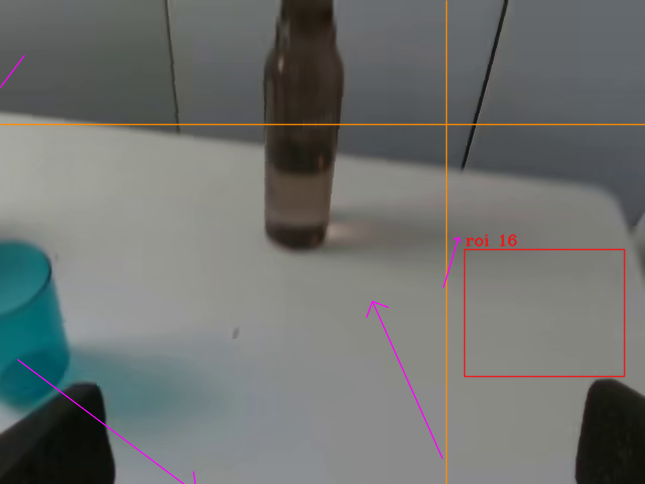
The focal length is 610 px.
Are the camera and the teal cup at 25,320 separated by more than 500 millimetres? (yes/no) no
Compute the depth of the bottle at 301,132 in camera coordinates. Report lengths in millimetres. The range from the camera to the bottle at 301,132 is 506 millimetres.
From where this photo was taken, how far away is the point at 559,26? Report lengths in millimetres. The distance from the camera to the point at 559,26 is 736 millimetres.
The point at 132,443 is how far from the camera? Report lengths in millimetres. The distance from the camera to the point at 132,443 is 419 millimetres.
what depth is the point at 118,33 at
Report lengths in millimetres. From the viewpoint of this photo, the point at 118,33 is 813 millimetres away.
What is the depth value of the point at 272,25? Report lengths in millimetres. The photo places the point at 272,25 at a depth of 783 millimetres.
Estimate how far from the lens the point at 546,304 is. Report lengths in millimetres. Seen from the camera, the point at 546,304 lies at a depth of 562 millimetres.
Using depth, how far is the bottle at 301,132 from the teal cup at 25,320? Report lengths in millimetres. A string stretched from the bottle at 301,132 to the teal cup at 25,320 would measure 249 millimetres.
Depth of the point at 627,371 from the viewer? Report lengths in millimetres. Looking through the camera, the point at 627,371 is about 515 millimetres away.
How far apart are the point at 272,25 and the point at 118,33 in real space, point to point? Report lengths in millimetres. As the crow flies, the point at 272,25 to the point at 118,33 is 207 millimetres.
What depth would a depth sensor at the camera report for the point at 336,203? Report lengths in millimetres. Judging by eye, the point at 336,203 is 635 millimetres from the camera.
